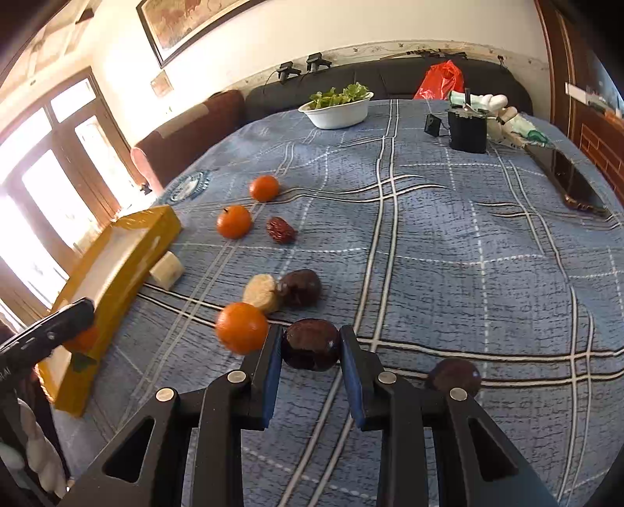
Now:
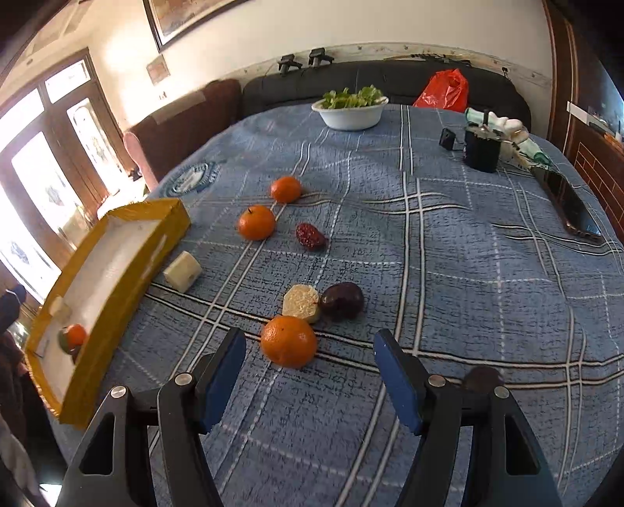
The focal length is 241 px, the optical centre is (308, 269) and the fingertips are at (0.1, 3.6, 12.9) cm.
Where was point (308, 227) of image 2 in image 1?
[276, 221]
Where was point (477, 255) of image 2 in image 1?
[455, 235]
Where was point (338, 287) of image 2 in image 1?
[292, 274]
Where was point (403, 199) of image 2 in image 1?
[376, 185]
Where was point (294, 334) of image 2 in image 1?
[244, 321]
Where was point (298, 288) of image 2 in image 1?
[259, 278]
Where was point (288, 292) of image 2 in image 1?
[250, 282]
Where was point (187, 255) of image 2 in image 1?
[170, 256]
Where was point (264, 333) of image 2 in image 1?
[218, 320]
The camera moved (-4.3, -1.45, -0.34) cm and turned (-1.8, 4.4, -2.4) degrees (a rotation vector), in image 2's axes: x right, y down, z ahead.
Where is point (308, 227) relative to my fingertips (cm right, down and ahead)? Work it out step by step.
In image 1: (276, 221)
Lens distortion: small
With the camera's turn undone = (276, 221) rotated by (1.8, -4.4, 2.4) degrees = (259, 211)
Disparity in x = 259 - 308 = -49 px
Pixels from centre = 259 - 308 = -49 px
Depth = (focal length * move right - pixels from centre * move ahead) / disparity = (241 * (-4.3) - (-49) * (-0.34)) / (-49) = (-1036.3 - 16.66) / (-49) = -1052.96 / (-49) = 21.5 cm
Right of the camera = (x - centre x) * depth / focal length = (308 - 308) * 21.5 / 241 = 0.0 cm
Down from the camera = (y - centre y) * depth / focal length = (227 - 269) * 21.5 / 241 = -3.7 cm
Offset = (right, down, depth) - fingertips = (0.0, -3.7, 21.5) - (0.1, 3.6, 12.9) = (-0.1, -7.3, 8.6) cm
Between the fingers? no
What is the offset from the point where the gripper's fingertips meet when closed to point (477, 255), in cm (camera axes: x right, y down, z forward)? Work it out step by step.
In image 1: (455, 235)
Lens distortion: too large to triangulate
Estimated depth ≈ 16.7 cm
Right of the camera ≈ 14.3 cm
Down from the camera ≈ -1.2 cm
Offset = (right, down, depth) - fingertips = (14.3, -1.2, 16.7) - (0.1, 3.6, 12.9) = (14.2, -4.8, 3.8) cm
Between the fingers? no
